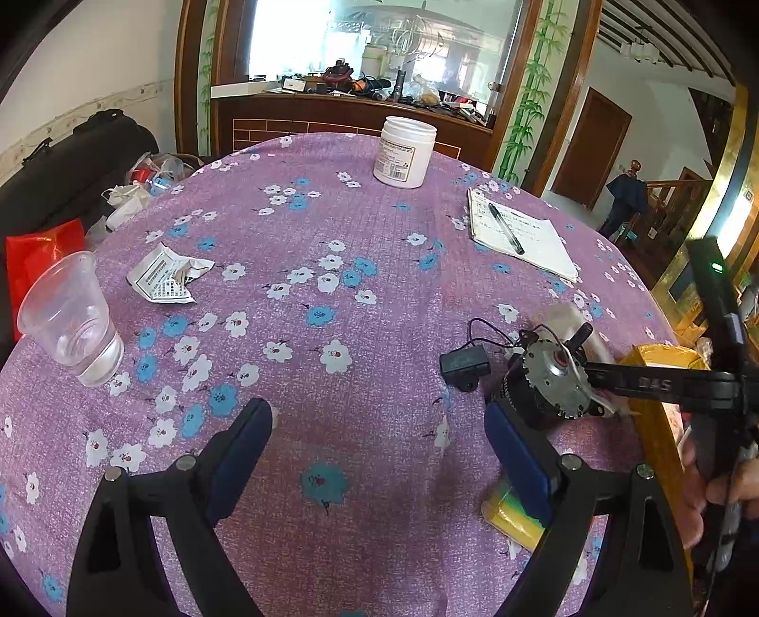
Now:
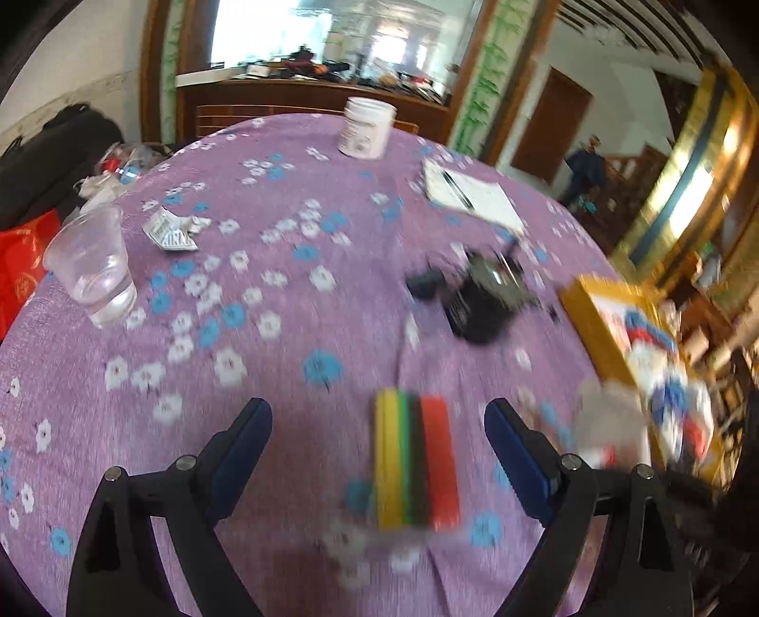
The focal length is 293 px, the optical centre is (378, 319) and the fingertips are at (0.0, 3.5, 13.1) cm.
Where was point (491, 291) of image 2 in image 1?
[547, 393]
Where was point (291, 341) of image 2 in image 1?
[288, 441]
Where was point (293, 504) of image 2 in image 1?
out of view
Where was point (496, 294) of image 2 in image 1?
[553, 398]
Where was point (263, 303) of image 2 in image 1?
[259, 387]
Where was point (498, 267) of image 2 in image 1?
[557, 356]
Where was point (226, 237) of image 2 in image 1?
[228, 286]
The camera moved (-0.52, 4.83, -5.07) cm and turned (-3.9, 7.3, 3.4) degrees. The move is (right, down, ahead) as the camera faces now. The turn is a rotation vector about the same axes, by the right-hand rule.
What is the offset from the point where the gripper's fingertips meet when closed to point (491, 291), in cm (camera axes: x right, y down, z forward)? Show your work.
In image 1: (547, 393)
Lens distortion: too large to triangulate
Estimated depth ≈ 20.3 cm
Right of the camera ≈ 8.3 cm
Down from the camera ≈ -2.1 cm
Offset = (right, down, depth) - fingertips = (8.3, -2.1, 20.3) - (0.0, 3.5, 13.1) = (8.3, -5.6, 7.2) cm
Between the fingers? no
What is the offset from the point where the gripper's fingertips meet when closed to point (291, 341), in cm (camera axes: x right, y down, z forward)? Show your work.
In image 1: (288, 441)
Lens distortion: too large to triangulate
Estimated depth ≈ 19.8 cm
Right of the camera ≈ -6.1 cm
Down from the camera ≈ 1.5 cm
Offset = (right, down, depth) - fingertips = (-6.1, 1.5, 19.8) - (0.0, 3.5, 13.1) = (-6.1, -2.0, 6.7) cm
Between the fingers? no
